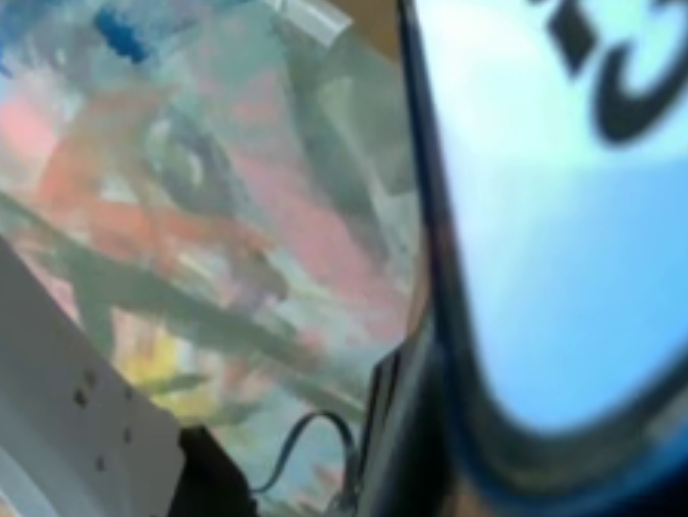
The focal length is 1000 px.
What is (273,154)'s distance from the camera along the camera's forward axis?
105.4 centimetres

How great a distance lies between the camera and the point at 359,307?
118.4 cm

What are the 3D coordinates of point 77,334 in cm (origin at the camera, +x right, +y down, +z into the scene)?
(-10.3, 3.0, 38.3)

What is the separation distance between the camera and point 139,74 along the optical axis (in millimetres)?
1015

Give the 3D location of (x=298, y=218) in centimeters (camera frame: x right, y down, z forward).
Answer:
(-5.1, -4.4, 110.8)

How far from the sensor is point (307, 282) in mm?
1172

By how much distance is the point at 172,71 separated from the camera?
100.5 cm

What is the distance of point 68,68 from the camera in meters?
1.024

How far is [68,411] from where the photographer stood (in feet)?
1.217

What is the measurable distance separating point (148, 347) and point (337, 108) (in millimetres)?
471

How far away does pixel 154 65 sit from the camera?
3.292ft

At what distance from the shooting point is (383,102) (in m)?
0.990

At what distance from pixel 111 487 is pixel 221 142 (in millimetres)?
705

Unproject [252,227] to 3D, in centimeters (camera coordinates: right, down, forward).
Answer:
(-10.4, -3.5, 113.0)

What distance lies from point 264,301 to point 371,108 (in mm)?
316
